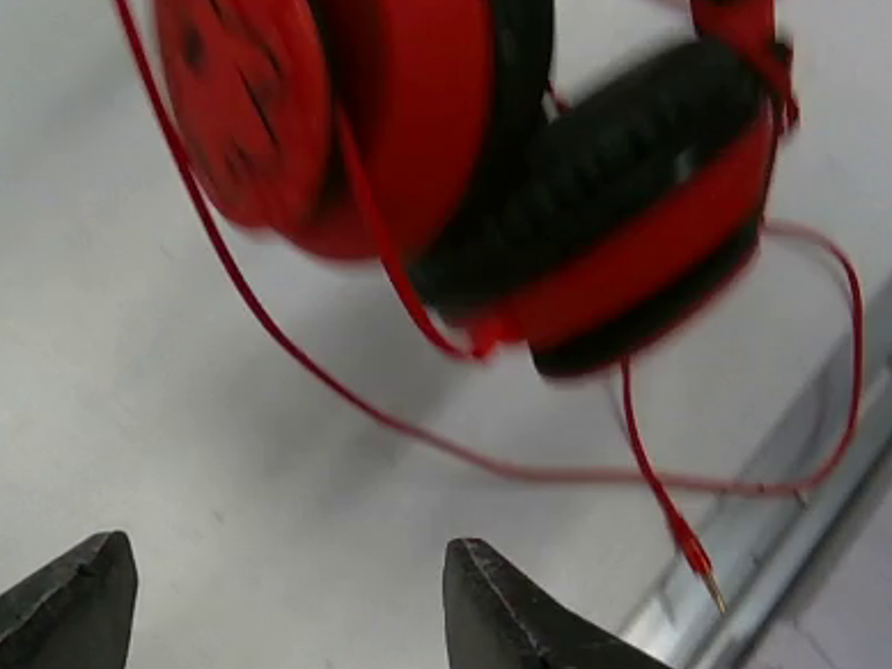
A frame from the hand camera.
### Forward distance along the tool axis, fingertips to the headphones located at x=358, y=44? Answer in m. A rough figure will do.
0.09 meters

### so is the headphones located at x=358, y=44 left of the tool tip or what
no

